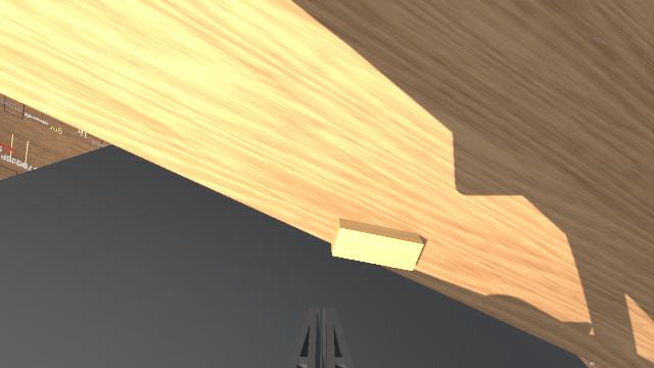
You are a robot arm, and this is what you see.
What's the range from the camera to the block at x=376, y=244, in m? 0.172 metres.
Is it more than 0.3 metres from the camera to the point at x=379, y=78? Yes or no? No.
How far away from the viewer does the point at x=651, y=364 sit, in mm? 232 millimetres.
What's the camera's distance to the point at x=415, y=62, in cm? 14.4 centimetres.
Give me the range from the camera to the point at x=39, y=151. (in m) 1.027 metres.
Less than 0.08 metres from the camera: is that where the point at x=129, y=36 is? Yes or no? No.
